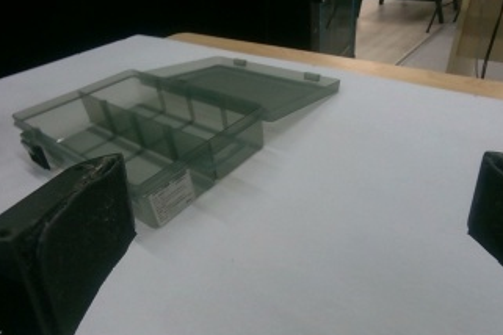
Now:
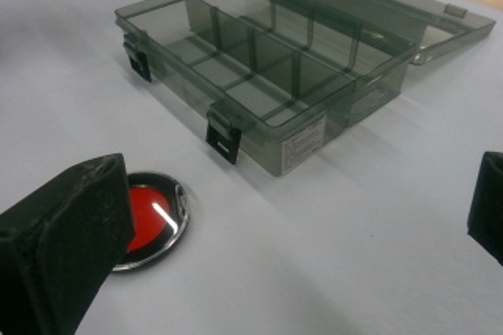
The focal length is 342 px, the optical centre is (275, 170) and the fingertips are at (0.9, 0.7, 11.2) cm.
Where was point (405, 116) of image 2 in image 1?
[267, 163]
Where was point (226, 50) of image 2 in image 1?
[121, 134]
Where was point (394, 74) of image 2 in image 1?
[248, 130]
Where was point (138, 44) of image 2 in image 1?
[33, 140]
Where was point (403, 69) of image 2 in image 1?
[258, 125]
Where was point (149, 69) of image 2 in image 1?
[47, 159]
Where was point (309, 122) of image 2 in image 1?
[171, 178]
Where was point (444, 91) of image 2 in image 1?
[300, 138]
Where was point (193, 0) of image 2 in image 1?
[87, 98]
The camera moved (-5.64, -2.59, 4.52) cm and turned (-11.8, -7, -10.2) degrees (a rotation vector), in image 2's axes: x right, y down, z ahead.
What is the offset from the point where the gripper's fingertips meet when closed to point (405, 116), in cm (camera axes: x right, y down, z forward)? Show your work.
Match in image 1: (267, 163)
Lens distortion: small
Corrected for the turn = (267, 163) rotated by (11.8, 7, 10.2) degrees = (317, 94)
Disparity in x = 317 - 405 = -88 px
Pixels from centre = 317 - 275 = 42 px
Depth = (focal length · move right - pixels from centre · move ahead) / disparity = (342 · (-5.64) - 42 · 4.52) / (-88) = (-1928.88 - 189.84) / (-88) = -2118.72 / (-88) = 24.1 cm
Right of the camera = (x - centre x) · depth / focal length = (405 - 275) · 24.1 / 342 = 9.2 cm
Down from the camera = (y - centre y) · depth / focal length = (116 - 170) · 24.1 / 342 = -3.8 cm
From the fingertips = (right, down, depth) - fingertips = (9.2, -3.8, 24.1) - (0.9, 0.7, 11.2) = (8.3, -4.5, 12.9) cm
Between the fingers? no
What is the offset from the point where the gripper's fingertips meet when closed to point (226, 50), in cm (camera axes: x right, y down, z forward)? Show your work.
Match in image 1: (121, 134)
Lens distortion: small
Corrected for the turn = (121, 134) rotated by (11.8, 7, 10.2) degrees = (177, 40)
Disparity in x = 177 - 226 = -49 px
Pixels from centre = 177 - 275 = -98 px
Depth = (focal length · move right - pixels from centre · move ahead) / disparity = (342 · (-5.64) - (-98) · 4.52) / (-49) = (-1928.88 - (-442.96)) / (-49) = -1485.92 / (-49) = 30.3 cm
Right of the camera = (x - centre x) · depth / focal length = (226 - 275) · 30.3 / 342 = -4.3 cm
Down from the camera = (y - centre y) · depth / focal length = (50 - 170) · 30.3 / 342 = -10.6 cm
From the fingertips = (right, down, depth) - fingertips = (-4.3, -10.6, 30.3) - (0.9, 0.7, 11.2) = (-5.2, -11.3, 19.1) cm
Between the fingers? no
